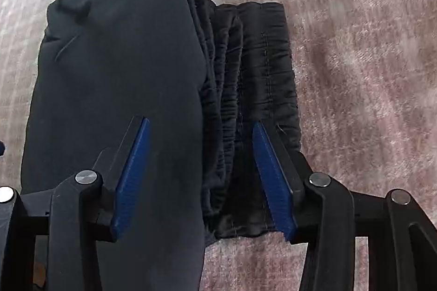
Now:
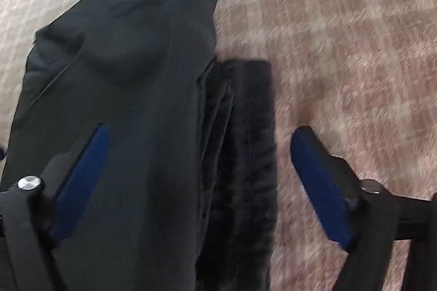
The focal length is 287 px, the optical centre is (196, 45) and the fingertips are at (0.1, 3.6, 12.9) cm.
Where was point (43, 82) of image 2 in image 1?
[55, 50]
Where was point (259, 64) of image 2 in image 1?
[273, 5]
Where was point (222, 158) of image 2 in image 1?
[243, 89]
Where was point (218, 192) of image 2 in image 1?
[241, 123]
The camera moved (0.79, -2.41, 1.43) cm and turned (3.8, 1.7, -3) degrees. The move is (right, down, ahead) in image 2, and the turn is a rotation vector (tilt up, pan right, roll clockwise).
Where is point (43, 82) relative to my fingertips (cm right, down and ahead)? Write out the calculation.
Match in image 1: (55, 50)
Lens distortion: too large to triangulate
Estimated depth ≈ 23.4 cm
Right of the camera ≈ -14.1 cm
Down from the camera ≈ 3.3 cm
From the fingertips = (right, down, depth) − fingertips = (-14.1, 3.3, 23.4) − (0.1, 3.6, 12.9) = (-14.2, -0.3, 10.5) cm
Between the fingers? no
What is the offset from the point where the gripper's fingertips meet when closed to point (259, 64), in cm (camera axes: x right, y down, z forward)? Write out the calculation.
Match in image 1: (273, 5)
Lens distortion: small
Without the rotation = (273, 5) rotated by (-3.8, -1.7, 3) degrees = (265, 28)
Shift in y = 28 − 64 = -36 px
Pixels from centre = 28 − 45 = -17 px
Depth = (focal length × move down − pixels from centre × move ahead) ÷ shift = (287 × (-2.41) − (-17) × 1.43) ÷ (-36) = (-691.67 − (-24.31)) ÷ (-36) = -667.36 ÷ (-36) = 18.5 cm
Right of the camera = (x − centre x) × depth ÷ focal length = (259 − 196) × 18.5 ÷ 287 = 4.1 cm
Down from the camera = (y − centre y) × depth ÷ focal length = (64 − 45) × 18.5 ÷ 287 = 1.2 cm
From the fingertips = (right, down, depth) − fingertips = (4.1, 1.2, 18.5) − (0.1, 3.6, 12.9) = (4.0, -2.4, 5.6) cm
Between the fingers? no
